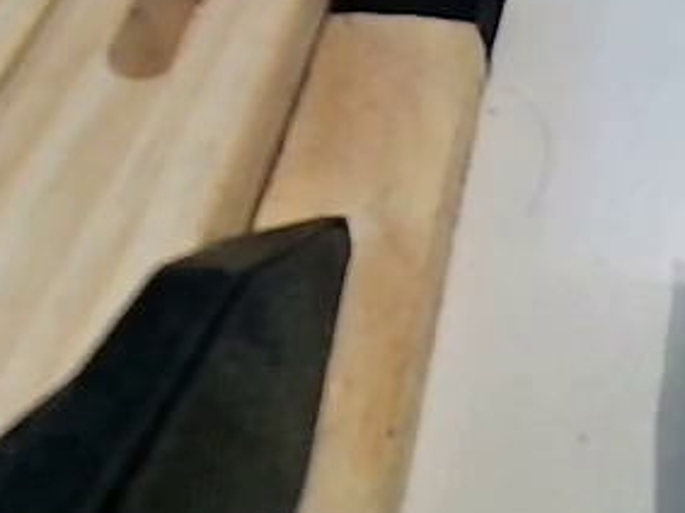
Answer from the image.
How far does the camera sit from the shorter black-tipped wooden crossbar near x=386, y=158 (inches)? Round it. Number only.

4

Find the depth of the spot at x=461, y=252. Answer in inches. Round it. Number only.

4

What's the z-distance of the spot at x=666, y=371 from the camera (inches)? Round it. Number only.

4

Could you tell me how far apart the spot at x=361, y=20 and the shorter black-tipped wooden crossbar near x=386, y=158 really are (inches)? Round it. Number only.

1

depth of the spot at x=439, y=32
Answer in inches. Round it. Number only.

4

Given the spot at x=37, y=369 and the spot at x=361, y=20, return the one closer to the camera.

spot at x=37, y=369

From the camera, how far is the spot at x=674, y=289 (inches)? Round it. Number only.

4

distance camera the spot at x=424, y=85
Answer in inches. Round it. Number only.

4

